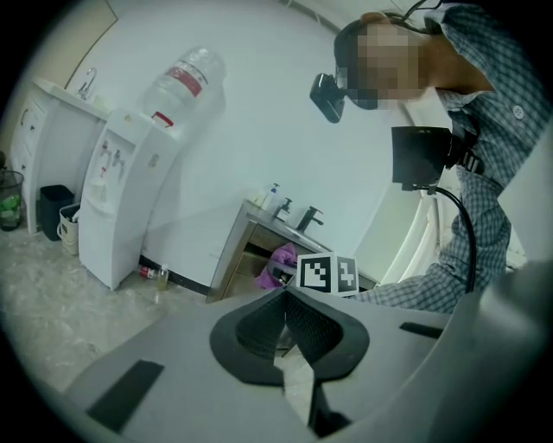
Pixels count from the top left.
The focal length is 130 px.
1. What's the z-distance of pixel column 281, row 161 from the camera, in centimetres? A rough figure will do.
78
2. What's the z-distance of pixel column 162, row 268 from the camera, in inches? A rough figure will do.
25
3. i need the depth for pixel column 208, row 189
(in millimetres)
697
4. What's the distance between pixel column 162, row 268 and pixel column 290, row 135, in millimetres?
1178
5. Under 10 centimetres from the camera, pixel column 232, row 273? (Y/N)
N
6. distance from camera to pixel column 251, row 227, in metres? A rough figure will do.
0.31
